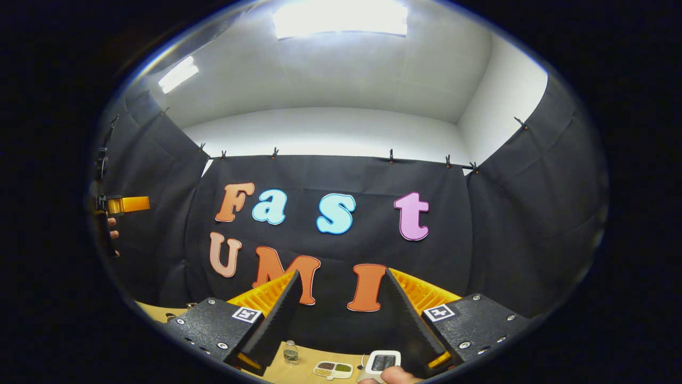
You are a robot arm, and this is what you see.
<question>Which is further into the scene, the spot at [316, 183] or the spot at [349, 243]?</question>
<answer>spot at [316, 183]</answer>
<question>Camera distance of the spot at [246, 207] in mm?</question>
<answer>843</answer>
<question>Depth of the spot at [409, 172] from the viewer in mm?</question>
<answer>831</answer>
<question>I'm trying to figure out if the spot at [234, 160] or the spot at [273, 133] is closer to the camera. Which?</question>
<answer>spot at [234, 160]</answer>
